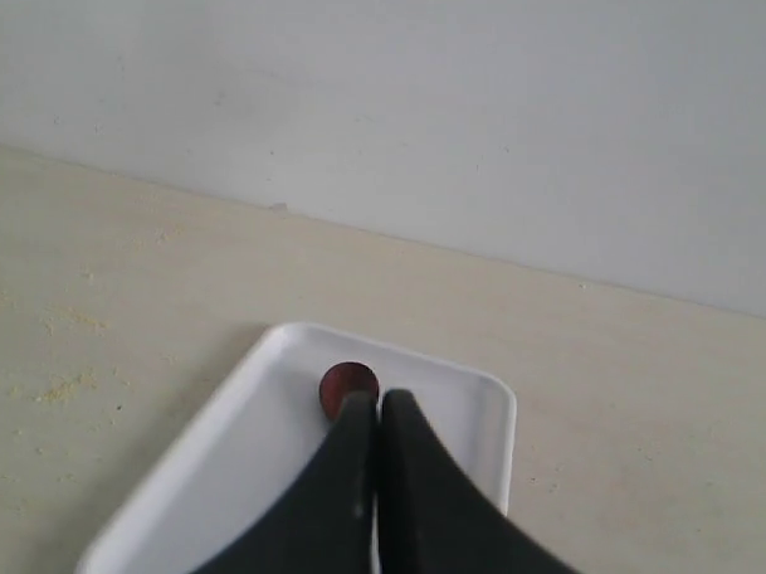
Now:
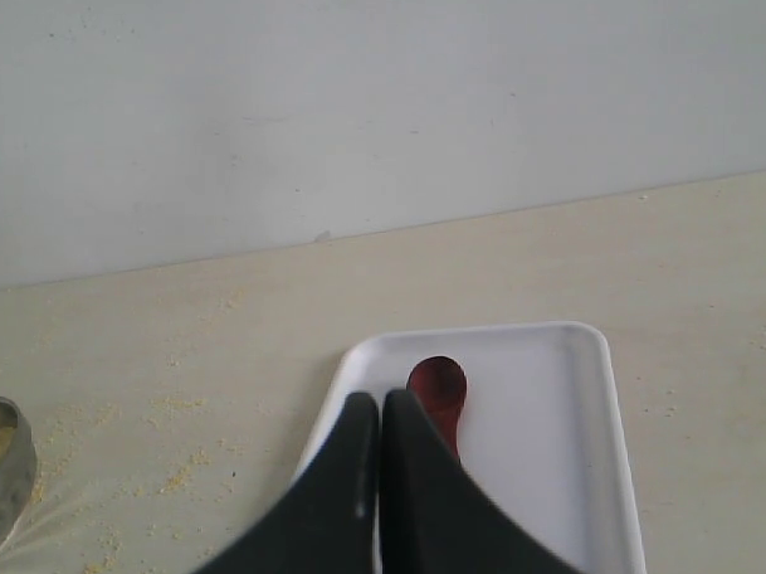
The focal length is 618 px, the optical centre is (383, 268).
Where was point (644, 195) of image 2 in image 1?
[584, 284]
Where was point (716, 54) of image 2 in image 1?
[692, 186]
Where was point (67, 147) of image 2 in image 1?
[54, 17]
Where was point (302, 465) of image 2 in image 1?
[198, 425]
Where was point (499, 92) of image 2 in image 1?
[497, 141]
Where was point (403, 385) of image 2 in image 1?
[318, 379]
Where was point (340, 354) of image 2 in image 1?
[262, 328]
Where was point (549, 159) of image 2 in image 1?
[515, 219]
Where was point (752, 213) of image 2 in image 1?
[670, 336]
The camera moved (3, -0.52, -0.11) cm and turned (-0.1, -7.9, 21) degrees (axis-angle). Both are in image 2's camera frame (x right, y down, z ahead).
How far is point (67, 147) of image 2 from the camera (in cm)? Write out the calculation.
In image 1: (54, 17)
Lens distortion: small
Corrected for the turn = (54, 17) rotated by (0.1, 7.9, -21) degrees = (93, 144)
Disparity in x = 93 - 67 = 26 px
Pixels from centre = 93 - 383 = -290 px
Depth = (focal length * move right - pixels from centre * move ahead) / disparity = (618 * 3 - (-290) * (-0.11)) / 26 = (1854 - 31.9) / 26 = 1822.1 / 26 = 70.1 cm
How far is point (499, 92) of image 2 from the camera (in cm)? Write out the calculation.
In image 1: (497, 141)
Lens distortion: small
Corrected for the turn = (497, 141) rotated by (0.1, 7.9, -21) degrees = (530, 87)
Disparity in x = 530 - 499 = 31 px
Pixels from centre = 530 - 383 = 147 px
Depth = (focal length * move right - pixels from centre * move ahead) / disparity = (618 * 3 - 147 * (-0.11)) / 31 = (1854 - (-16.17)) / 31 = 1870.17 / 31 = 60.3 cm
